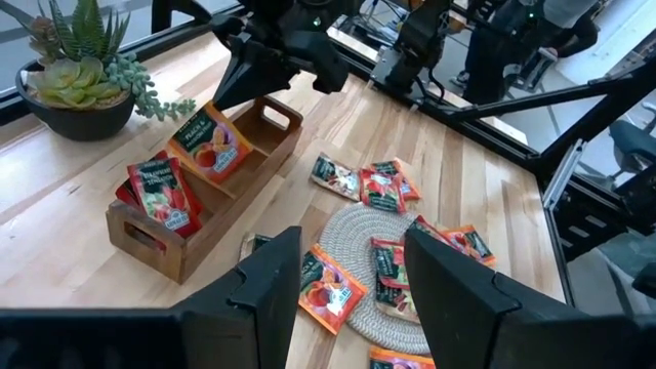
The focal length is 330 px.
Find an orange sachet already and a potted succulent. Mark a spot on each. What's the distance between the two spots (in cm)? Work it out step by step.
Orange sachet already: pixel (333, 291), depth: about 34.5 cm
Potted succulent: pixel (83, 86), depth: about 31.6 cm
Offset in the image plane: about 31.6 cm
Depth offset = 34.5 - 31.6 = 2.9 cm
Total distance = sqrt(offset in the image plane^2 + depth offset^2) = sqrt(31.6^2 + 2.9^2) = 31.7 cm
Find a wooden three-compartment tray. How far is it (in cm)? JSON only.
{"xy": [174, 254], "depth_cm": 27.5}
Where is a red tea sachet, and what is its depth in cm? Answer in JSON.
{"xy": [162, 191], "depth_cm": 29.9}
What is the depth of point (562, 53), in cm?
279.1
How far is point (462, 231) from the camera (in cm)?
49.5
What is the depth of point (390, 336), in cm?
34.1
